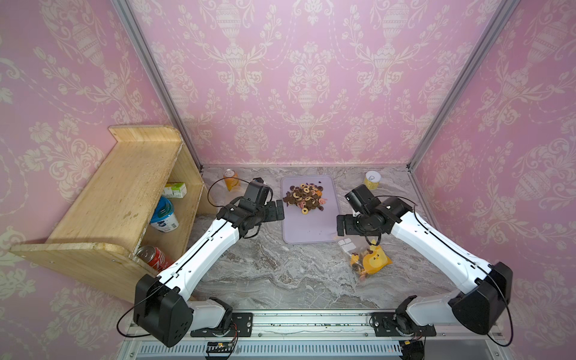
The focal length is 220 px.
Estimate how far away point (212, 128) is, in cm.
108.2
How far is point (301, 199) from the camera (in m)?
1.058
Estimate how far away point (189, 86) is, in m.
0.920
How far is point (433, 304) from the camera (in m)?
0.556
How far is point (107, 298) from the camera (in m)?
0.673
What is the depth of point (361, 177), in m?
1.169
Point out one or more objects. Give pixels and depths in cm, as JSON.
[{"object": "green white carton box", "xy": [177, 190], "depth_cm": 79.4}, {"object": "wooden shelf unit", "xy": [147, 190], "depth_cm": 58.3}, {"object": "blue lid white tub", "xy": [163, 220], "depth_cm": 68.4}]
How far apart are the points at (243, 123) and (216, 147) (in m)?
0.224
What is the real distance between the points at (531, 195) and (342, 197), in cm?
63.7
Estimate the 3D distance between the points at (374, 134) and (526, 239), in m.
0.672
